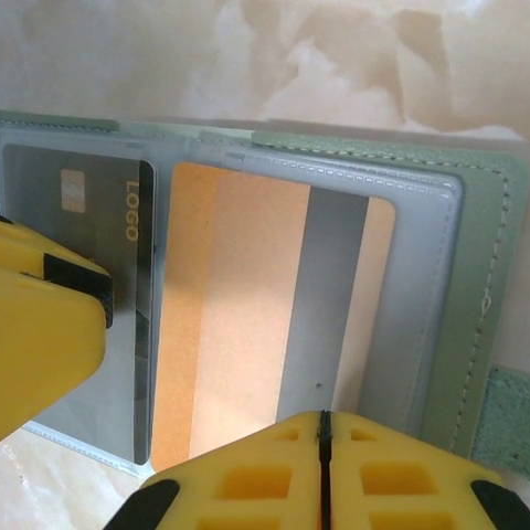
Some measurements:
<question>How far in the gripper's pointing direction does the black VIP card lie beyond the fingertips?</question>
<answer>44 mm.</answer>
<question>Give the two-axis move, ignoring depth, that centers the gripper on the black VIP card.</question>
<answer>64 mm to the left, 38 mm up.</answer>
